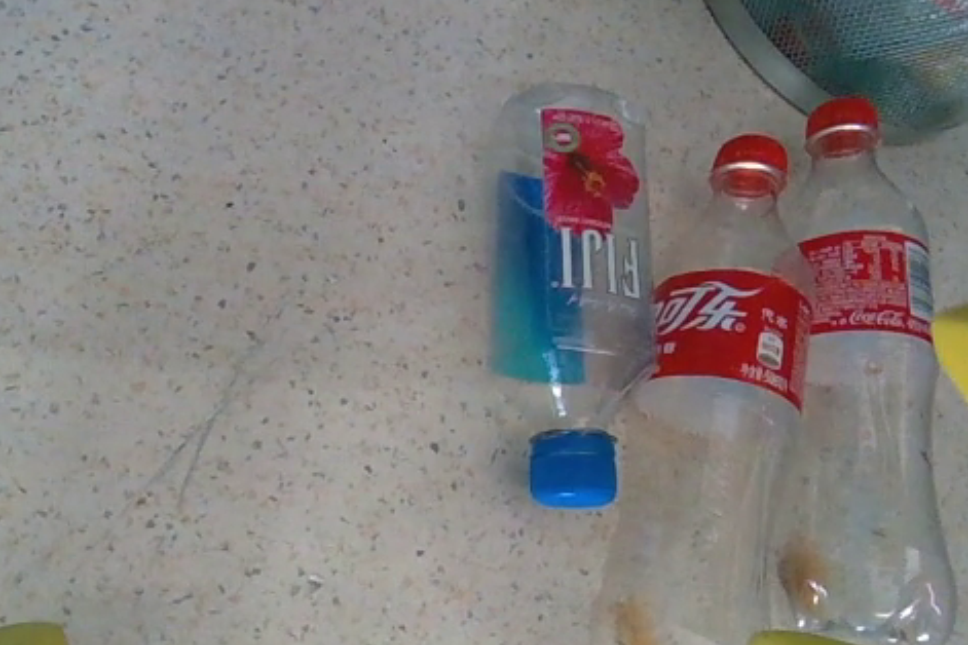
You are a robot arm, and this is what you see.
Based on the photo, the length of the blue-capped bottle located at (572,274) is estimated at 16 cm.
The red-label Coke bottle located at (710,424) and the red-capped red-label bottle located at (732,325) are 4 cm apart.
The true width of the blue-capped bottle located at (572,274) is 6 cm.
